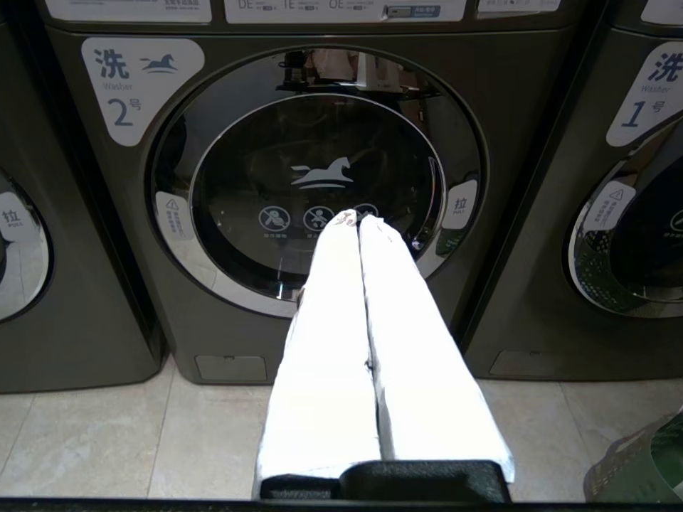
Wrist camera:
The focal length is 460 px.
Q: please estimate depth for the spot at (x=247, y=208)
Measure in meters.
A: 0.759 m
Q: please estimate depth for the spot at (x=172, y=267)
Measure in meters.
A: 0.823 m
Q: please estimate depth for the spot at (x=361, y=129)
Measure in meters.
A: 0.677 m
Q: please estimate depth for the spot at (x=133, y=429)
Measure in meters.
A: 1.071 m
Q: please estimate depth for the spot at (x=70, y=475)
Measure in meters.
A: 0.993 m
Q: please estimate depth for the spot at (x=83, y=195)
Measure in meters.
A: 0.739 m
